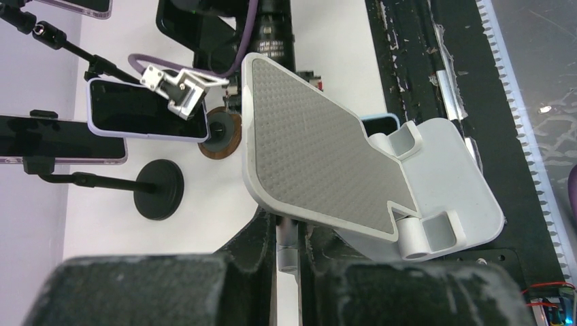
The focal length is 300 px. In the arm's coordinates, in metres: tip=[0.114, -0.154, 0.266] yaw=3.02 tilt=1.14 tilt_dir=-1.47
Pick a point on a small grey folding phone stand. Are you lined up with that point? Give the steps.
Small grey folding phone stand: at (393, 188)
Where the gripper would land if lowered straight down: (376, 214)
Gap right in the picture ≈ 0.052 m
Gap up in the picture ≈ 0.003 m
Picture right, in the arm's axes = (cos(yaw), sin(yaw)) = (cos(3.02), sin(3.02)) = (-0.993, 0.121)
Picture up, in the arm's axes = (-sin(yaw), cos(yaw)) = (-0.121, -0.993)
Move = gap right · picture right + gap up · picture up = 0.052 · (-0.993, 0.121) + 0.003 · (-0.121, -0.993) = (-0.052, 0.003) m
Goal = tip + move = (0.114, -0.154) + (-0.052, 0.003) = (0.062, -0.151) m
Distance to move = √((-0.052)² + 0.003²) = 0.052 m
Lined up (within 0.02 m)? 0.052 ≥ 0.02, so no
